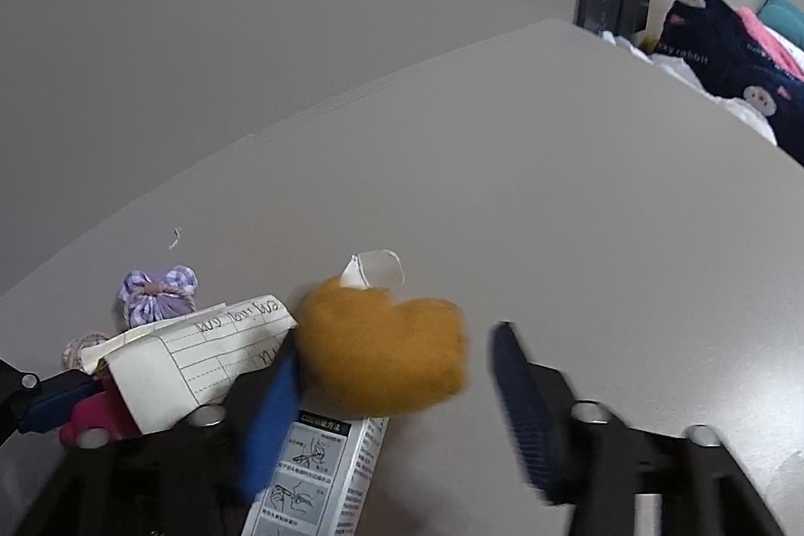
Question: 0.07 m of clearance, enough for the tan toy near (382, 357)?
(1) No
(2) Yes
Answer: (2)

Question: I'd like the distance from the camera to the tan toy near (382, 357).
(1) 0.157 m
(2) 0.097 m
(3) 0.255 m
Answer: (2)

